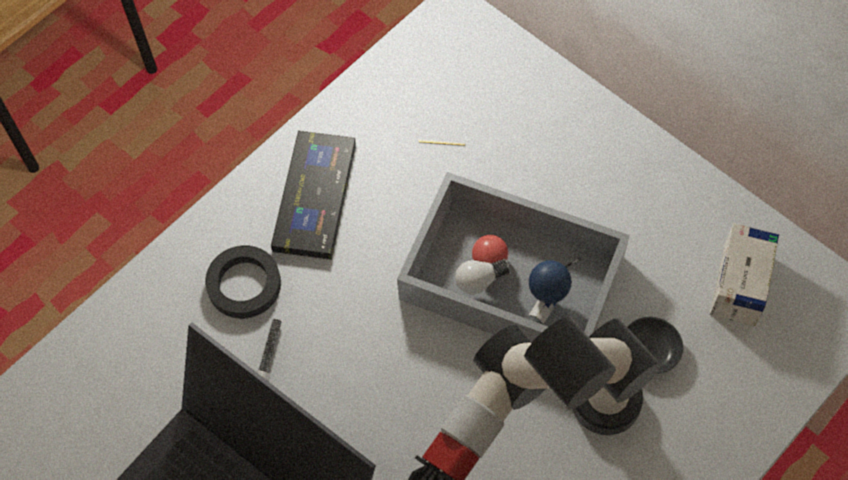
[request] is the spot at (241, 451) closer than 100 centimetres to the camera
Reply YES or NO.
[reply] NO
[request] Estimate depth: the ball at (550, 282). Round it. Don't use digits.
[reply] One hundred ninety-four centimetres
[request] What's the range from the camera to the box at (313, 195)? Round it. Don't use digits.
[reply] Two hundred nine centimetres
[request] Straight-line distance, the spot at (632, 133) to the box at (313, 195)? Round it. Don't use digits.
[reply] Fifty-three centimetres
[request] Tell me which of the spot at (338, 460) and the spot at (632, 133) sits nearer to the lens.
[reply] The spot at (338, 460)
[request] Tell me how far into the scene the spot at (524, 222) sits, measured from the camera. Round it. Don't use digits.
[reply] Two hundred six centimetres
